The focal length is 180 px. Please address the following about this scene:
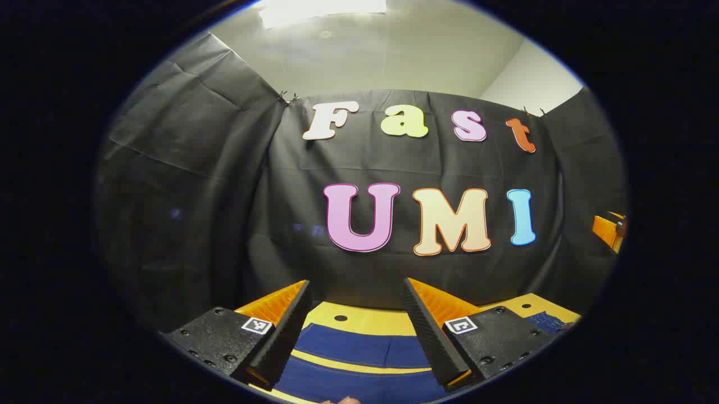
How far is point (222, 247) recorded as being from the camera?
626 mm

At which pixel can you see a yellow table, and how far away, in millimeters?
(365, 321), 586 millimeters

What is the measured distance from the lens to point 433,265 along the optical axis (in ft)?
2.068

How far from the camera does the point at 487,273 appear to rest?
1.957 feet

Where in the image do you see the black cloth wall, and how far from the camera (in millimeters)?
(393,264), 658 millimeters

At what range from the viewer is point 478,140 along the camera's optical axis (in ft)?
2.444

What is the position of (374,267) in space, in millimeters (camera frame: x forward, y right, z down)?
(670, 63, 280)

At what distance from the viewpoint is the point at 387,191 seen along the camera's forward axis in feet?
2.311

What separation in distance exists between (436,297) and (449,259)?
0.629 meters

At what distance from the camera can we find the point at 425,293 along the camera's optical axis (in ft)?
0.360

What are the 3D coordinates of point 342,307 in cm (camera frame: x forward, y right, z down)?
(71.4, -7.8, 54.3)

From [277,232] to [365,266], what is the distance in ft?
1.447

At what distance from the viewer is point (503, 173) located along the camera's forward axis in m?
0.670

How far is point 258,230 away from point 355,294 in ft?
1.881

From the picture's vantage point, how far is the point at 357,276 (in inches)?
26.80

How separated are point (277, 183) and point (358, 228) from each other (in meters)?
0.471
